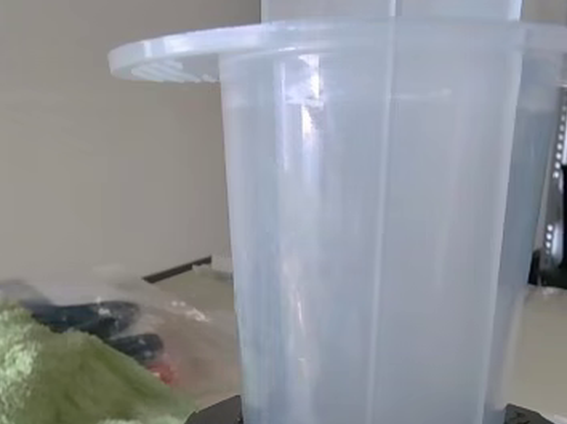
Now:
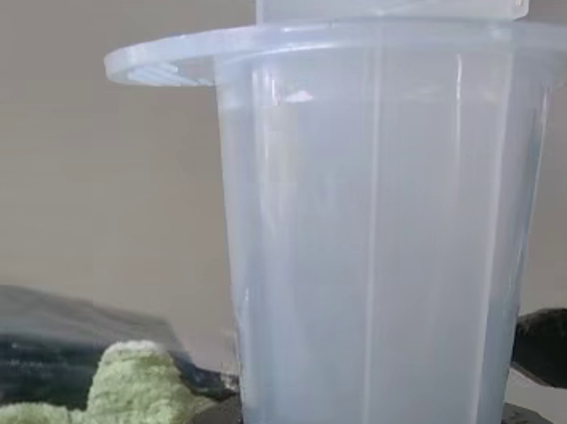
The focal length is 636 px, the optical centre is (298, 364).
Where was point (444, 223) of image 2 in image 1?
moved
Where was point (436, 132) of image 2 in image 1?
moved
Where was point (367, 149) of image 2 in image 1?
moved
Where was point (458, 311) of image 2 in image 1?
moved
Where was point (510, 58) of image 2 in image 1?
on the gripper
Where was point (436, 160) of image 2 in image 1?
moved
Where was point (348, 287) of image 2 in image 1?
moved
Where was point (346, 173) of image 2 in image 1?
moved
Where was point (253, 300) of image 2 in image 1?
moved
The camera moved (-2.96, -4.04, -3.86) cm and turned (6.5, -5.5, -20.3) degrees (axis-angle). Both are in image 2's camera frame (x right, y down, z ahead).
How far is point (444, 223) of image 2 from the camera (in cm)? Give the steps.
Match in image 1: it moved, so can't triangulate
Estimated depth ~ 6.6 cm
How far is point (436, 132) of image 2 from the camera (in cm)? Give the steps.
Match in image 1: it moved, so can't triangulate
Estimated depth ~ 6.4 cm
